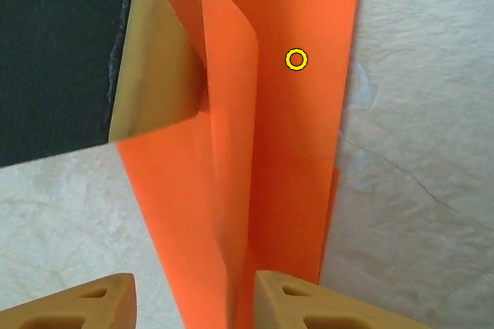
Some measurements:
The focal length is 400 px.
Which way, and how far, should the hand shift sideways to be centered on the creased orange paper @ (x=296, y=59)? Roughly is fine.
Right: 0.03m
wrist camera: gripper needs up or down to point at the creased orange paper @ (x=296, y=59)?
Up
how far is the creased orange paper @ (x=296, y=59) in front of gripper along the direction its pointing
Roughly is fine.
Approximately 0.04m
